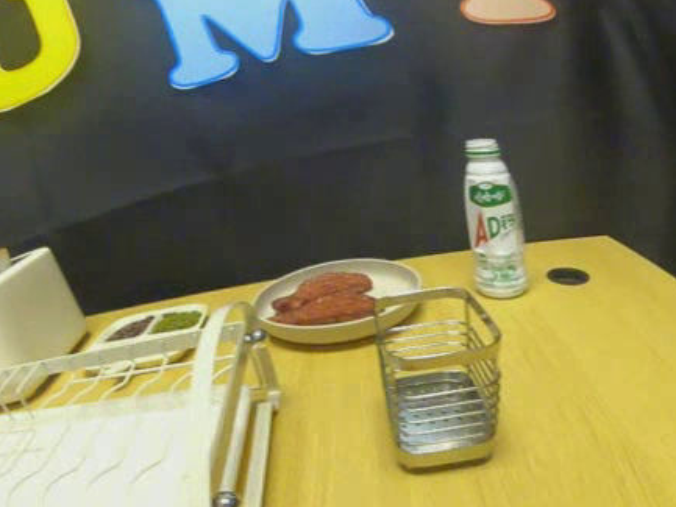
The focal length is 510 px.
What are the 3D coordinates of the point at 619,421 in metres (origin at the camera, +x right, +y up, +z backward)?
(0.206, -0.112, -0.305)

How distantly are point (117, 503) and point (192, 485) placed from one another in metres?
0.161

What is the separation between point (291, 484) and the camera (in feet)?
0.967

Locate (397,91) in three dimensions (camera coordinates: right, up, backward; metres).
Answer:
(0.098, 0.274, -0.712)

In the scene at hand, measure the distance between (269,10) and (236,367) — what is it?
2.055ft

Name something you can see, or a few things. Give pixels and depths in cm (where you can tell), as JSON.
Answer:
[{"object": "white toaster", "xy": [2, 317], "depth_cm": 48.2}, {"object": "wire basket", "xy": [441, 379]}, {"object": "small bottle", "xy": [494, 219], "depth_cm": 52.8}, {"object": "divided dish", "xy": [152, 325]}, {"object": "bare wooden table", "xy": [670, 481]}, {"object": "white dish rack", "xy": [38, 465], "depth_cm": 34.6}]

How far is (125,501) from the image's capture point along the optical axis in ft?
0.945

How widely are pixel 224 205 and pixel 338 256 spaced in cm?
18.8

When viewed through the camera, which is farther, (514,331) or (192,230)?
(192,230)

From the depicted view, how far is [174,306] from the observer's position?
2.379 ft

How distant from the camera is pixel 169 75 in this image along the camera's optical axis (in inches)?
27.76

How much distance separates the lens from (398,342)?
0.491 metres

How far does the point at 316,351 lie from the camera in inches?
19.90

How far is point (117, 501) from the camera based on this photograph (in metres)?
0.289

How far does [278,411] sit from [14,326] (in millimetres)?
342

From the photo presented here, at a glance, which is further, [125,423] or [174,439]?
[125,423]

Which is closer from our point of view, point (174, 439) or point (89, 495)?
point (89, 495)

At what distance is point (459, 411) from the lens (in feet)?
1.046
